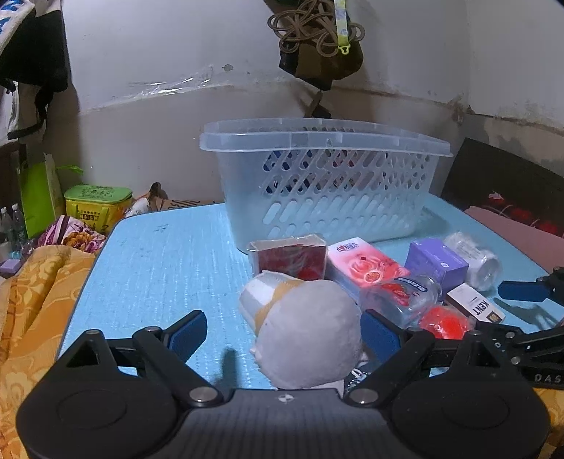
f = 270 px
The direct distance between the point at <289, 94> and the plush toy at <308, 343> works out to 99.7 centimeters.
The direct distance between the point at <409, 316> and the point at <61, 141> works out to 124.1 centimeters.
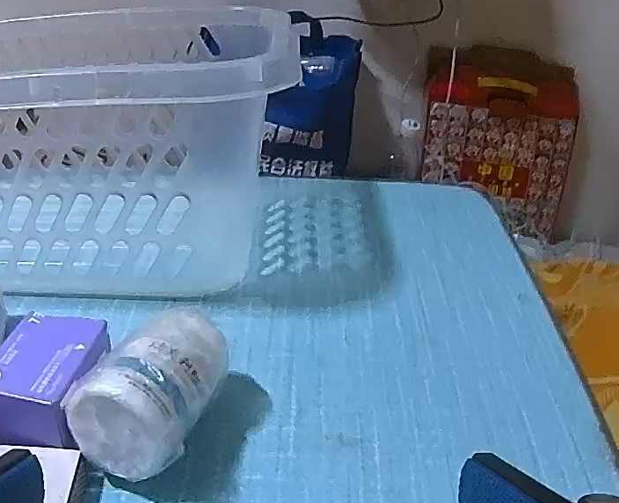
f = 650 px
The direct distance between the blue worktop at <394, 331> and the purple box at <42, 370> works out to 17.1 centimeters.
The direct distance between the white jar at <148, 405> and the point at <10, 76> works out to 15.6 centimeters.
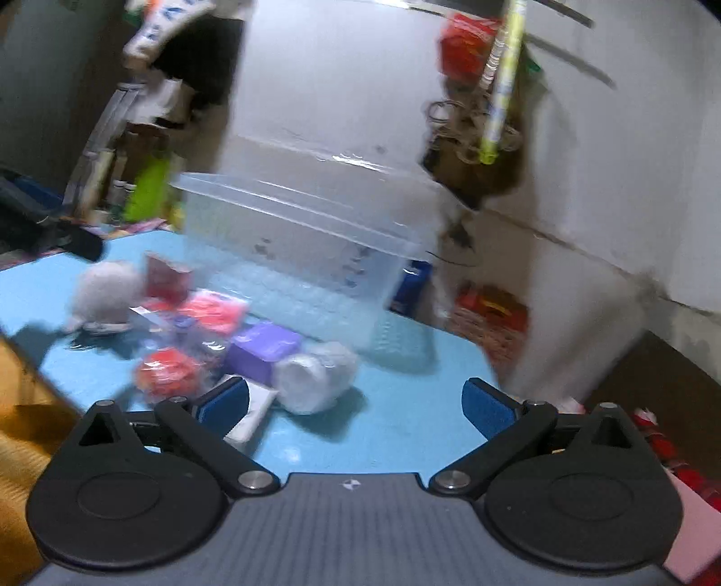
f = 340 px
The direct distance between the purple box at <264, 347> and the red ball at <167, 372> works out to 7.3 centimeters.
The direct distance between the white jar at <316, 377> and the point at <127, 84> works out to 184.2 centimeters.
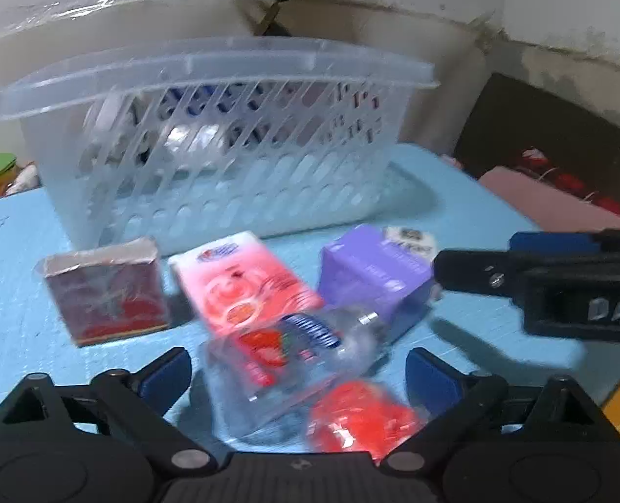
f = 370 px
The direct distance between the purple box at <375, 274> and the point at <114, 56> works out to 28.8 centimeters.
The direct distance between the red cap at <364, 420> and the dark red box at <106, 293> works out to 12.4 centimeters.
